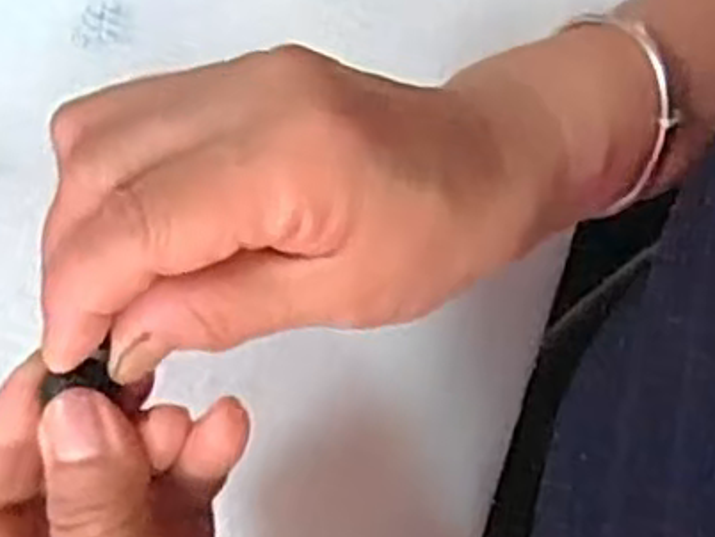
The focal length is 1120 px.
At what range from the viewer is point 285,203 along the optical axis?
0.771ft

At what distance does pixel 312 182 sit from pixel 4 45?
0.201m

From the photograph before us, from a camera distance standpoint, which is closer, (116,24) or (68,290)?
(68,290)

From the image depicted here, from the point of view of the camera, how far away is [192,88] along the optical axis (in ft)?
0.829

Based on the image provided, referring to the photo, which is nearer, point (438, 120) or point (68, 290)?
point (68, 290)

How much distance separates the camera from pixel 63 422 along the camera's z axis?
256mm

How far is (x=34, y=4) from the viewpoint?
393mm

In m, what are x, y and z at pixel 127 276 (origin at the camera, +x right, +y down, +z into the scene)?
(-0.048, 0.001, 0.236)

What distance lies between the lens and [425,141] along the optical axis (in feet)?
0.837

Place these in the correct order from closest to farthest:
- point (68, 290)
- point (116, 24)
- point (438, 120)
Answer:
point (68, 290) < point (438, 120) < point (116, 24)

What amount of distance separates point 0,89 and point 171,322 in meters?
0.171

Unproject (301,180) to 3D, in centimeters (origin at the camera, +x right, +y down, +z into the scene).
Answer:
(-1.2, -1.9, 23.4)

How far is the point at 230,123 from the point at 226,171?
12 mm

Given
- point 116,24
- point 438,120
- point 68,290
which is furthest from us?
point 116,24

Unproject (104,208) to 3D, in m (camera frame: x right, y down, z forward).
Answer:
(-0.054, -0.013, 0.239)

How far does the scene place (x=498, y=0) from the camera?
421 mm

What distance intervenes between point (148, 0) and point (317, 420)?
6.45 inches

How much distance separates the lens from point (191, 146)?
0.241 meters

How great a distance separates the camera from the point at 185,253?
0.236 metres

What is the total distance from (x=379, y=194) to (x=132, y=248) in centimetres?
5.4

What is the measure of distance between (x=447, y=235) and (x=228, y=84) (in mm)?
62

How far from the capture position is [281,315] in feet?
0.848

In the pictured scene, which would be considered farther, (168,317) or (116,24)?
(116,24)
